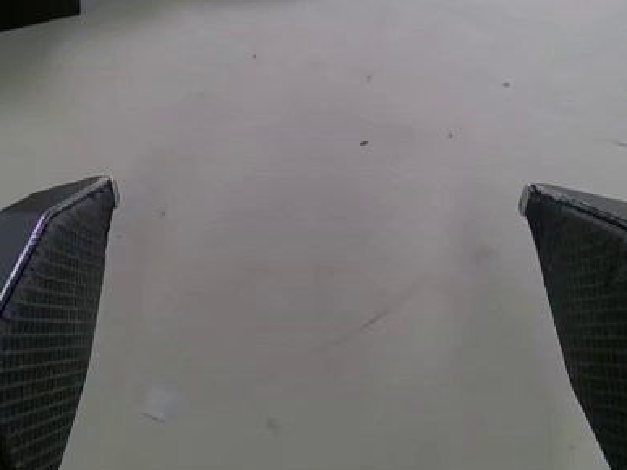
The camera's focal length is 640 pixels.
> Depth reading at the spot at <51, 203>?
Roughly 3.2 inches.
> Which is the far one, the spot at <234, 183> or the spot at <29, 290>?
The spot at <234, 183>.
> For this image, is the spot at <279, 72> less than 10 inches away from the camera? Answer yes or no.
Yes.
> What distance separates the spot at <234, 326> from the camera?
Roughly 4.8 inches.
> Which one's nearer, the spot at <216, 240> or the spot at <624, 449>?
The spot at <624, 449>.
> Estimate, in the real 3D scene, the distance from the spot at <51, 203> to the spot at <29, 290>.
Roughly 0.7 inches.
